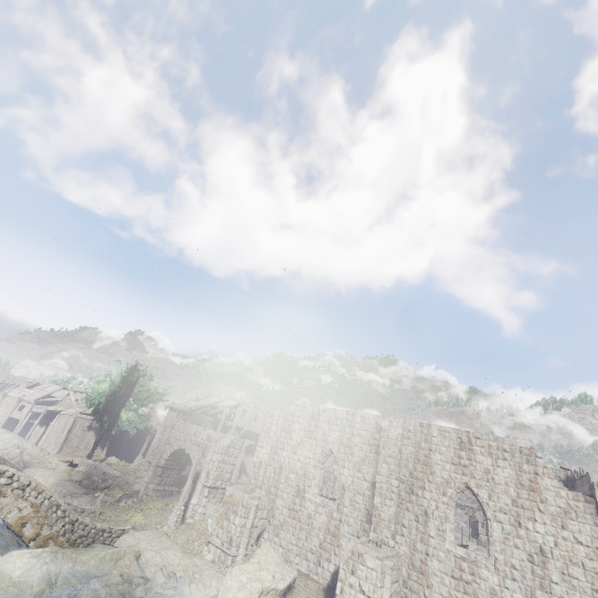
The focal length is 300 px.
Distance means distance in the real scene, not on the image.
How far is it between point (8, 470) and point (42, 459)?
71.3ft

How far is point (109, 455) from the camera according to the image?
148ft

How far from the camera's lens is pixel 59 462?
1197 inches

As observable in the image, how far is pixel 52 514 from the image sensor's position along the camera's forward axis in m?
16.0

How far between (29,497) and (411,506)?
20.2m

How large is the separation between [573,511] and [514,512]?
2362 millimetres

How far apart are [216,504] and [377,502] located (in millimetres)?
13886

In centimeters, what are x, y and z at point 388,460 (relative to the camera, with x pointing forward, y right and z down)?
(1852, 553, 998)

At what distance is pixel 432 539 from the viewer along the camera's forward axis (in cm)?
1581

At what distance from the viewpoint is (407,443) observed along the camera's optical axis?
1875cm

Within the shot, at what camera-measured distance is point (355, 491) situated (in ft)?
61.7

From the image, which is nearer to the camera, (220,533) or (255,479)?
(220,533)

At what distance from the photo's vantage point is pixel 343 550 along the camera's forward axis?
17516 mm

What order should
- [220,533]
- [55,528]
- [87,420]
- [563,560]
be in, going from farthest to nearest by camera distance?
[87,420] > [220,533] > [55,528] > [563,560]

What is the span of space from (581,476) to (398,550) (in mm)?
12155

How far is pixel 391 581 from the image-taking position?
14.8 meters

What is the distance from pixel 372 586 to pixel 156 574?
1129cm

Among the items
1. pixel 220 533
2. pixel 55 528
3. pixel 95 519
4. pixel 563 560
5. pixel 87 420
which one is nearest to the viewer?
pixel 563 560

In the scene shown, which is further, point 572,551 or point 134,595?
point 134,595

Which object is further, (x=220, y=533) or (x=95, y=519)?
(x=95, y=519)

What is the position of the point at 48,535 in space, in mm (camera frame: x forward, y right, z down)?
(15781, -13241, 12502)

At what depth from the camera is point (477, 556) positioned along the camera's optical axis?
48.5 ft

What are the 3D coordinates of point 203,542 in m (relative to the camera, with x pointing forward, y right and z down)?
(19.55, -6.26, 15.91)
